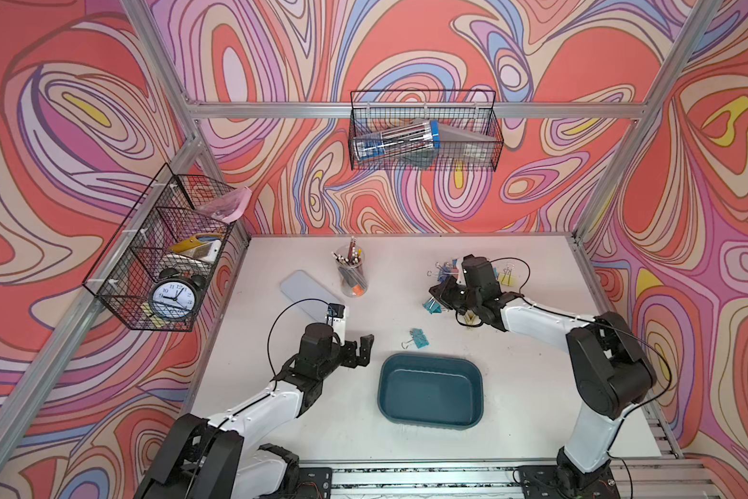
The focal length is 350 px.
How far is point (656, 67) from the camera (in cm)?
84.6
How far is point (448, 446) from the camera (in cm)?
80.7
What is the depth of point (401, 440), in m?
0.815
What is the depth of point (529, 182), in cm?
111.8
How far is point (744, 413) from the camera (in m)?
0.676
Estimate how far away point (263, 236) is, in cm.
126.0
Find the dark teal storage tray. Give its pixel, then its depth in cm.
(415, 391), 89.0 cm
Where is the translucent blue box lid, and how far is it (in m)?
(303, 290), 1.063 m
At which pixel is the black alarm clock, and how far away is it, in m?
(173, 299), 0.685 m
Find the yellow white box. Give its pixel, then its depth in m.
(206, 247), 0.760 m
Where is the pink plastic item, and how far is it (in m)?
(229, 208), 0.786 m
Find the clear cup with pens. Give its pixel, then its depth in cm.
(351, 271), 98.2 cm
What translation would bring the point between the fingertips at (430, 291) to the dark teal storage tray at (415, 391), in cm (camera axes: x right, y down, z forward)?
-4.4, 25.0, -6.1
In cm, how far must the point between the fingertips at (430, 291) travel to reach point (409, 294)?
13.3
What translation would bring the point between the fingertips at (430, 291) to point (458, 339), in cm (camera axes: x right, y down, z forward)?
8.2, 13.6, 2.9
